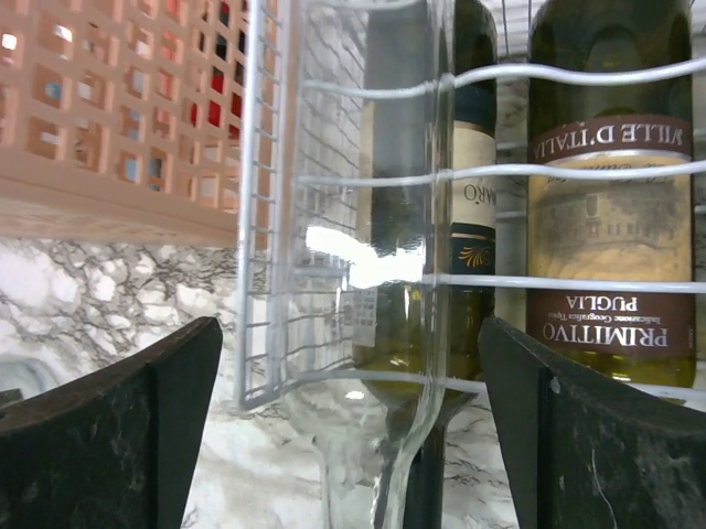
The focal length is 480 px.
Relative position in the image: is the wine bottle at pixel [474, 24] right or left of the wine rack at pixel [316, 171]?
right
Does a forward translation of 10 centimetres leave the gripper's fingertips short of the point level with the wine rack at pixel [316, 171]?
nope
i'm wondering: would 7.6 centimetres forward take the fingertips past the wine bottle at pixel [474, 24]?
nope
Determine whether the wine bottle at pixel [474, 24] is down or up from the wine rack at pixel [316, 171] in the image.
up
